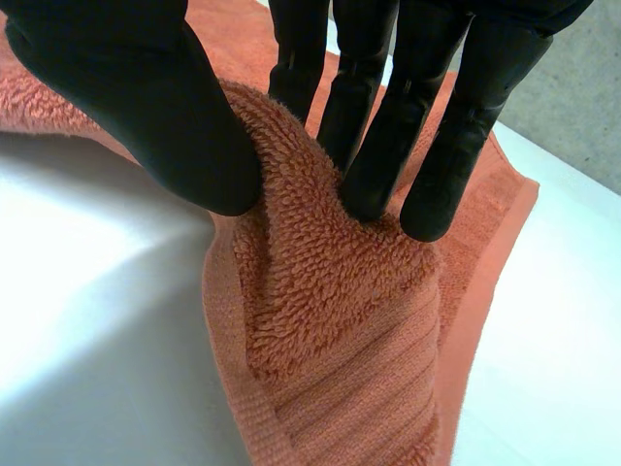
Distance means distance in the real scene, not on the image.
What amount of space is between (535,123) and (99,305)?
0.616 metres

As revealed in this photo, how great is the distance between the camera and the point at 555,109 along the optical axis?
54.3 centimetres

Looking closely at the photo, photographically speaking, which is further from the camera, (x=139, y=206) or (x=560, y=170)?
(x=560, y=170)

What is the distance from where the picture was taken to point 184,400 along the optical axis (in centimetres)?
14.7

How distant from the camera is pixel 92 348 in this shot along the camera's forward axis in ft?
0.480

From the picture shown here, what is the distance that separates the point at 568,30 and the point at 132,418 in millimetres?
642

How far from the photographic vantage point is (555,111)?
1.784ft

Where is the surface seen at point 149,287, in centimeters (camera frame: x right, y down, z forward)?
(-6.9, 2.6, 16.8)

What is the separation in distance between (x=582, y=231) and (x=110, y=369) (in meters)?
0.434

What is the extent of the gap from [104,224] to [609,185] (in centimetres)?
64.5

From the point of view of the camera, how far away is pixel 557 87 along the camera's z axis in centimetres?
53.2

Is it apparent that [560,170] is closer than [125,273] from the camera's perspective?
No

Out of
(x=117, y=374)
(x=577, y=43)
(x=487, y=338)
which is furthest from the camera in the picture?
(x=577, y=43)

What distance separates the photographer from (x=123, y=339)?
0.499ft

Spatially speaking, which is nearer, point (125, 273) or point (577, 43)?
point (125, 273)

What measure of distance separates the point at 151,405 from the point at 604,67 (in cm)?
63.7

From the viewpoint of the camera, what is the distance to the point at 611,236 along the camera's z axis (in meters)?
0.410

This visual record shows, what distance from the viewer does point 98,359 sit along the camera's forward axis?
0.145 metres

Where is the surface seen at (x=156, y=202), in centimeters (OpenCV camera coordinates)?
(-7.8, -1.4, 19.7)

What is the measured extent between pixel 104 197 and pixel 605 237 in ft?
1.538

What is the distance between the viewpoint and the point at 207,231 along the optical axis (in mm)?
197

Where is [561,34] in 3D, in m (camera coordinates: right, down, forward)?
(0.341, -0.262, 0.507)

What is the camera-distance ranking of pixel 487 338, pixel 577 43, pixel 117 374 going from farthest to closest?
1. pixel 577 43
2. pixel 487 338
3. pixel 117 374
